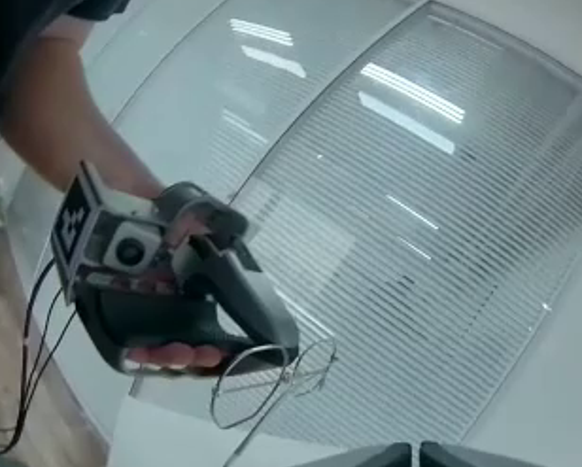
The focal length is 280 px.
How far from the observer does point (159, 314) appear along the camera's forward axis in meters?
0.20

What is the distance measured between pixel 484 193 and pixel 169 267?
806 mm

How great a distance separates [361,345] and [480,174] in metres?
0.62

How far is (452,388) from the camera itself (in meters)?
0.59

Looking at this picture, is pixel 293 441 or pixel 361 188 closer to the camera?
pixel 293 441

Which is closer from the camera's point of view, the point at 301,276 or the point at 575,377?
the point at 575,377

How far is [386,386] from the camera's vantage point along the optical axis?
66.2 centimetres

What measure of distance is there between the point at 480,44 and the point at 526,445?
4.445ft

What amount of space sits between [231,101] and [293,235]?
2.048 feet

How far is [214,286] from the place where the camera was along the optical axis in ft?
0.67

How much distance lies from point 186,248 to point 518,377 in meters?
0.78

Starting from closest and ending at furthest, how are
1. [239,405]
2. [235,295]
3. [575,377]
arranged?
[235,295] → [575,377] → [239,405]

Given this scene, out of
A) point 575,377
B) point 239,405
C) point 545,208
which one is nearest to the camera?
point 575,377

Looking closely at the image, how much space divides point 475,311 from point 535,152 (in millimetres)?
559

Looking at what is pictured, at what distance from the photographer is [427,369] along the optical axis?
2.067 feet

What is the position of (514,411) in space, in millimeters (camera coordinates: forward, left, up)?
(461, -527, -438)

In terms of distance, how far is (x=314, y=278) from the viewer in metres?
0.83

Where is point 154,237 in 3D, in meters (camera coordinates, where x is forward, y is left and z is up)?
(0.200, 0.090, 0.000)

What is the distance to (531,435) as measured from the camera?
0.39 metres

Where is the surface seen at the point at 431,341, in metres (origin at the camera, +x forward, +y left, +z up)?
(0.648, -0.357, -0.281)

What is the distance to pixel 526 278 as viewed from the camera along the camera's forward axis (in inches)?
23.16

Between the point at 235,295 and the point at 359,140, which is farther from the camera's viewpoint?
the point at 359,140

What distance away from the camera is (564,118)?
66.8cm
